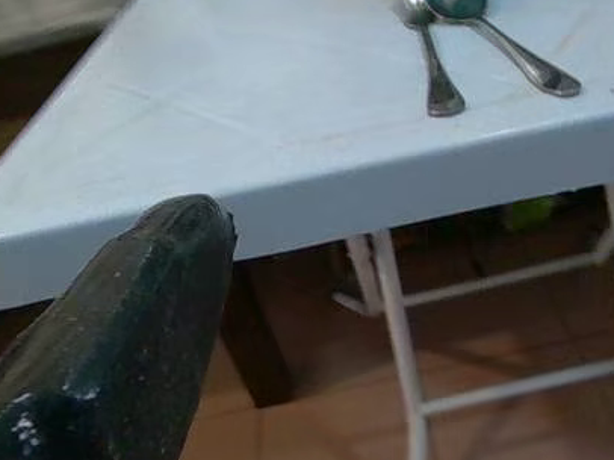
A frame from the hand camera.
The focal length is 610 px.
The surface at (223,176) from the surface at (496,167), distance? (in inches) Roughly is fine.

5 inches

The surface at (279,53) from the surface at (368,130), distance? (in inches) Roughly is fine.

6 inches

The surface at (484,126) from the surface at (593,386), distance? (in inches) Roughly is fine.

33 inches

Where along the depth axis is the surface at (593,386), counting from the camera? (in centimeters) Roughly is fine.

95 centimeters

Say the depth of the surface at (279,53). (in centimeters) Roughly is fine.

42 centimeters

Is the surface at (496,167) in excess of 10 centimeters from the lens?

yes

